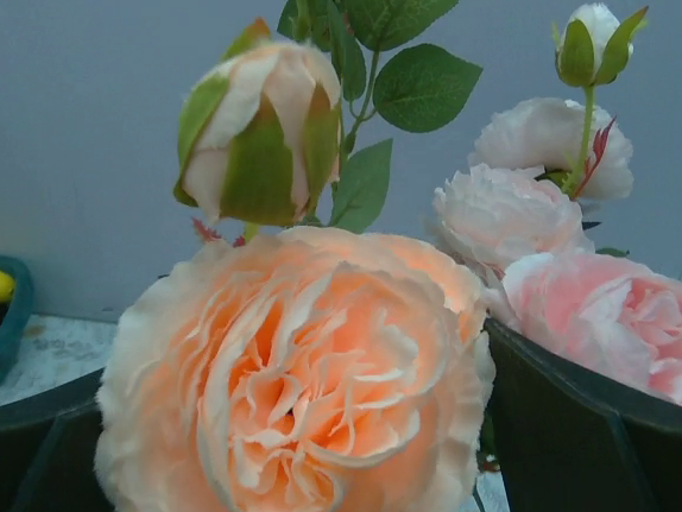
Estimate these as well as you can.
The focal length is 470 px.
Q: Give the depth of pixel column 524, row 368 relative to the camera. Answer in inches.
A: 4.2 in
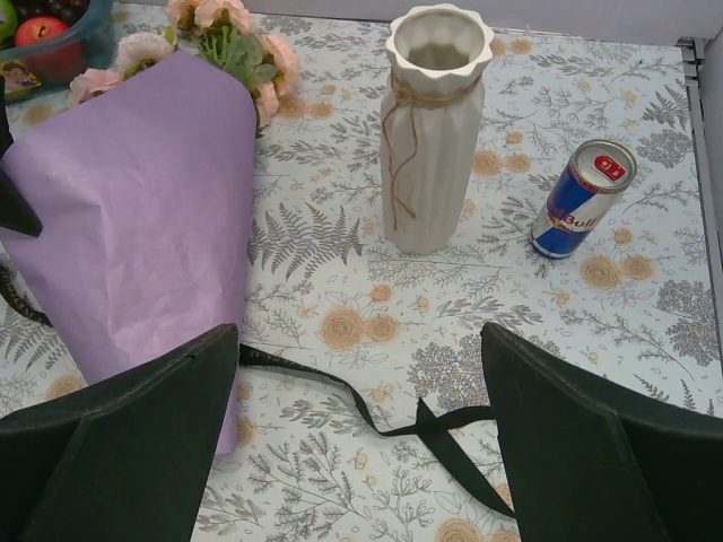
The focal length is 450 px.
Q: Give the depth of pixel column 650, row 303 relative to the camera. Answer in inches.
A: 17.8 in
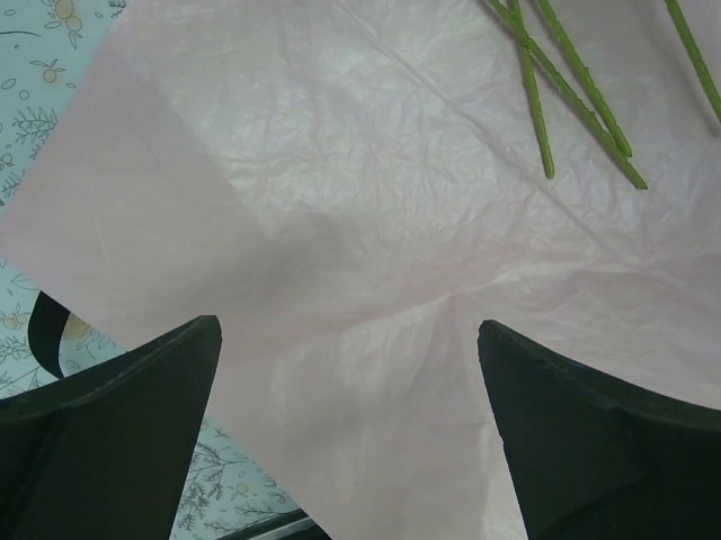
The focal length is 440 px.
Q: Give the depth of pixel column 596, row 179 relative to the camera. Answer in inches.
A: 11.4 in
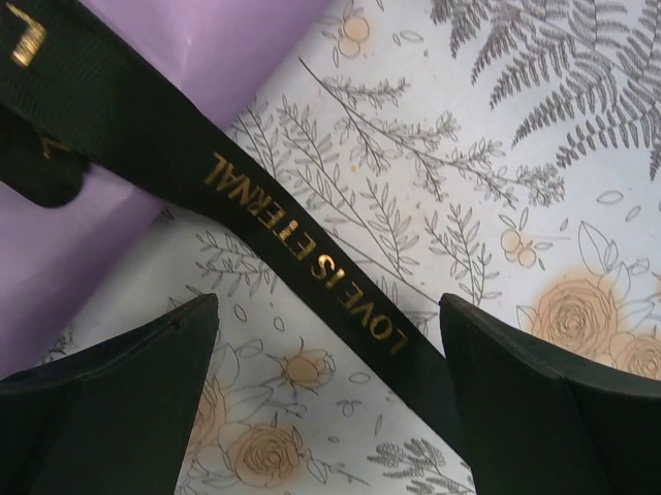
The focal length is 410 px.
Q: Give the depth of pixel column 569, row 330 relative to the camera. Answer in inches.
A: 6.9 in
